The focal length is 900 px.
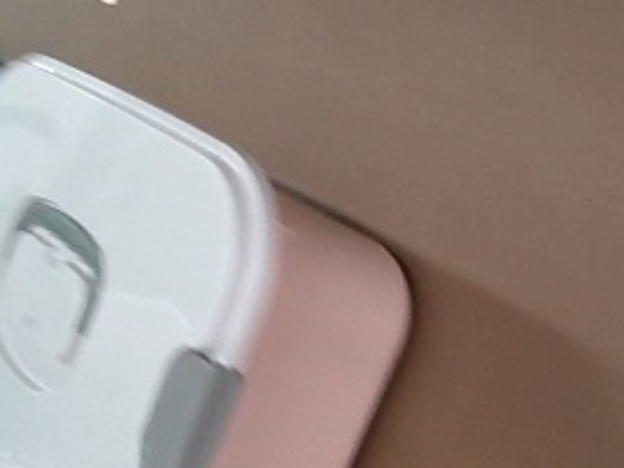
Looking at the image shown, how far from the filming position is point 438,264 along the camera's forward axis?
51.4cm

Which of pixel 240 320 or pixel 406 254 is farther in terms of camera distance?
pixel 406 254

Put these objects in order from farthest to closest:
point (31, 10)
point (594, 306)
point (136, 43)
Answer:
point (31, 10) > point (136, 43) > point (594, 306)

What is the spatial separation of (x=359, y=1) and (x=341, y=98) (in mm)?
66

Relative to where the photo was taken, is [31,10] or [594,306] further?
[31,10]

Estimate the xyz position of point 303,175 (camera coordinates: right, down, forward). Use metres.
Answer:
(-0.004, -0.037, 0.616)

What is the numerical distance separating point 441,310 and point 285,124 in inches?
7.91

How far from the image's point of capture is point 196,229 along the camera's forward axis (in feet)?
1.412

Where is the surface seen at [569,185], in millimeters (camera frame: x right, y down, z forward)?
(133, -25, 466)

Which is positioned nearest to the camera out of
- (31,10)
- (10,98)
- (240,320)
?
(240,320)

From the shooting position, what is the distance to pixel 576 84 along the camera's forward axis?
0.477 metres

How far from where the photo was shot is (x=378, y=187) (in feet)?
1.850

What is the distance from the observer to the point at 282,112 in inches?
25.46

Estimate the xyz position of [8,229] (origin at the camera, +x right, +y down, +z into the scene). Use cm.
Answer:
(-18.5, -0.1, 57.1)

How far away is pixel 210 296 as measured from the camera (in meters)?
0.413

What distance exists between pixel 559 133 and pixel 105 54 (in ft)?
1.618

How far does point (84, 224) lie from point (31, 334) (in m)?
0.075

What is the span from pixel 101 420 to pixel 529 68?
0.968 feet

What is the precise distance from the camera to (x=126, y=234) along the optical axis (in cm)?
47.3

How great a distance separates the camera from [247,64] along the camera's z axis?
68.8 centimetres

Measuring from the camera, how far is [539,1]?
1.670 feet

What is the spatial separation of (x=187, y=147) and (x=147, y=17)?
0.389 m

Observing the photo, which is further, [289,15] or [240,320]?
[289,15]
